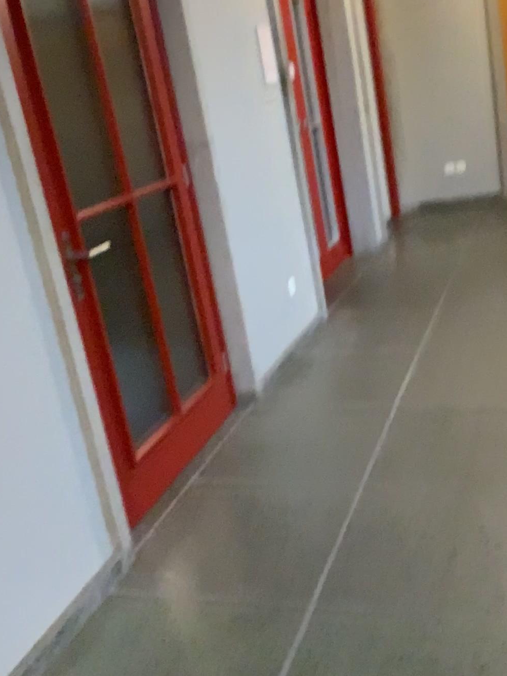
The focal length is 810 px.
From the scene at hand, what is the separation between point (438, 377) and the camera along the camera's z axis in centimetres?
354

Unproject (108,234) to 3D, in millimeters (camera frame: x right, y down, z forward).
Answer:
(-520, -369, 2913)

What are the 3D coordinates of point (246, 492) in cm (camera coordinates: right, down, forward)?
(-2, 55, 293)

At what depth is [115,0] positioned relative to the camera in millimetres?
3126

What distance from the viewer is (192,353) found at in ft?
11.8

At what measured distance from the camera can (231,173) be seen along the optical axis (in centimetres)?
371

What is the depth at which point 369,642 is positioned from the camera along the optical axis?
209cm

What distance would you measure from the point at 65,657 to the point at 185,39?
2367 millimetres

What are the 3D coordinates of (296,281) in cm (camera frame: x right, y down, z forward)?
(24, -31, 444)

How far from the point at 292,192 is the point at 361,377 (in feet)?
4.27

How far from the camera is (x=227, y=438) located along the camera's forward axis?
3.36m

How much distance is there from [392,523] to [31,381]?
1181 mm

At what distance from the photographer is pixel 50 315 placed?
239 centimetres

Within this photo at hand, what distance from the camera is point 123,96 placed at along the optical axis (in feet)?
10.4

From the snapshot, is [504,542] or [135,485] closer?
[504,542]

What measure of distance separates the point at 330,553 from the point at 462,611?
18.3 inches

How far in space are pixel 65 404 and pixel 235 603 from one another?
763mm

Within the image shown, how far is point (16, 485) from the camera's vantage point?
2221mm

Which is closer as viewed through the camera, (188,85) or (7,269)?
(7,269)

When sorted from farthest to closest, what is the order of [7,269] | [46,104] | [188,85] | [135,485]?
1. [188,85]
2. [135,485]
3. [46,104]
4. [7,269]

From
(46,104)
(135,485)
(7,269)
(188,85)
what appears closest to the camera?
(7,269)

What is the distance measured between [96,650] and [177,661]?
25 cm

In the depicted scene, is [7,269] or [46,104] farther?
[46,104]
